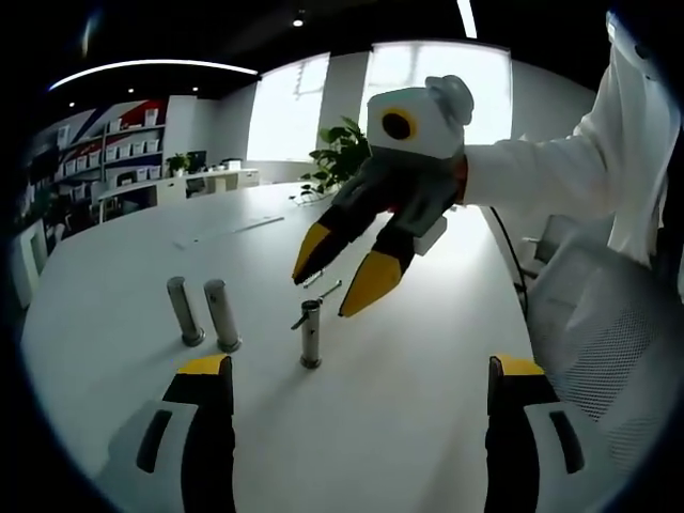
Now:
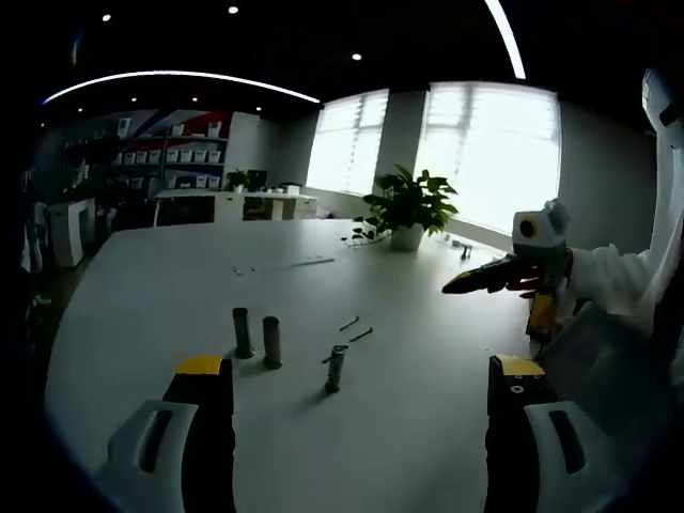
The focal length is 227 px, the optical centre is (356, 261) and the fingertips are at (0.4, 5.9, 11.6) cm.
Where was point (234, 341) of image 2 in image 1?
[178, 326]
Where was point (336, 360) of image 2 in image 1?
[309, 322]
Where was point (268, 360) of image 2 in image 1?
[223, 343]
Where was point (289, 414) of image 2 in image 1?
[267, 400]
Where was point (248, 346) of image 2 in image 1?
[195, 329]
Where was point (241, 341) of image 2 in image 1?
[184, 324]
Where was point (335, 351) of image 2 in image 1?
[306, 309]
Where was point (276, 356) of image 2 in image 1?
[231, 335]
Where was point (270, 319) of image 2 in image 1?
[213, 283]
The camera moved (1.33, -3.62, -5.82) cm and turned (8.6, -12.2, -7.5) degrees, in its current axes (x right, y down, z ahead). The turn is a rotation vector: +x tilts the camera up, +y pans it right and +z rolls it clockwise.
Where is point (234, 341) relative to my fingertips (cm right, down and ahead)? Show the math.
Same point in image 1: (178, 326)
Lens distortion: too large to triangulate
Depth by eye ≈ 26.8 cm
Right of the camera ≈ -16.9 cm
Down from the camera ≈ 11.1 cm
Offset = (right, down, depth) − fingertips = (-16.9, 11.1, 26.8) − (0.4, 5.9, 11.6) = (-17.3, 5.2, 15.2) cm
Would closing now pinch that exact spot? no
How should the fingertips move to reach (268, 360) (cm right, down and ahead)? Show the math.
Same point in image 1: (223, 343)
Lens distortion: too large to triangulate
Depth by eye ≈ 24.2 cm
Right of the camera ≈ -10.6 cm
Down from the camera ≈ 12.1 cm
Offset = (right, down, depth) − fingertips = (-10.6, 12.1, 24.2) − (0.4, 5.9, 11.6) = (-11.0, 6.2, 12.6) cm
Would closing now pinch that exact spot? no
